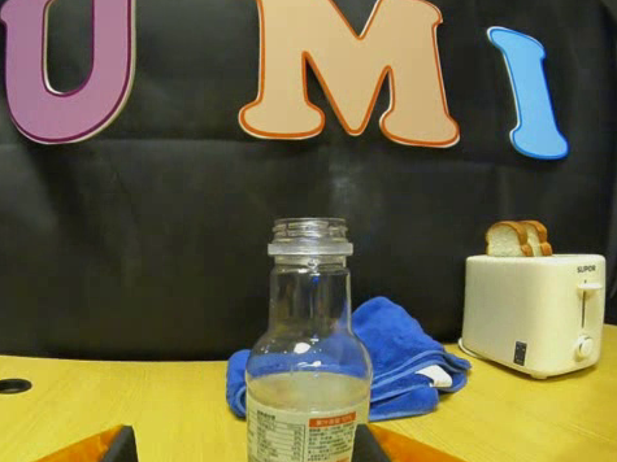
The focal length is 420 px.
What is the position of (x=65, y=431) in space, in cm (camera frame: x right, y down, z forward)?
(-21.4, 20.6, 28.7)

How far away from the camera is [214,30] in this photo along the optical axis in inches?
19.38

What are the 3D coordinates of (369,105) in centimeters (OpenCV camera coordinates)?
(8.5, -19.0, 53.2)

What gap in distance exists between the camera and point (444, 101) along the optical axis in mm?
575

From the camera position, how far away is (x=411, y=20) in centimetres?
55.9

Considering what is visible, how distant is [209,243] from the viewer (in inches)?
19.68

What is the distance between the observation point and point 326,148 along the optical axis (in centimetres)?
52.8

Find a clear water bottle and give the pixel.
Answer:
(308,387)

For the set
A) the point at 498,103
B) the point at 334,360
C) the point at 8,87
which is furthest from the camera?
the point at 498,103

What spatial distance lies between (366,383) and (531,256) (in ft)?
1.360

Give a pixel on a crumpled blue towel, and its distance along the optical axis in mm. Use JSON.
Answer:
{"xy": [408, 356], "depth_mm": 406}

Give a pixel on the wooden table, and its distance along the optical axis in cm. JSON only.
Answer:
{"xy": [91, 400], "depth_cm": 36.2}

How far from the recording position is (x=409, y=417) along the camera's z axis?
0.349 m

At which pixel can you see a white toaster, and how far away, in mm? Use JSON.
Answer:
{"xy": [534, 310], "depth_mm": 435}

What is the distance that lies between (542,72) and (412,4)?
0.943 ft

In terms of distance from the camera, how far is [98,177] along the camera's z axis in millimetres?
474

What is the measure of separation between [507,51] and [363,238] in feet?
1.589

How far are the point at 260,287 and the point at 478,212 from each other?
355mm

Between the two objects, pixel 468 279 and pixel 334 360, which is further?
pixel 468 279

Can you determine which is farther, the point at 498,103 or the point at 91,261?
the point at 498,103

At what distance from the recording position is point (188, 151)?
1.614 feet
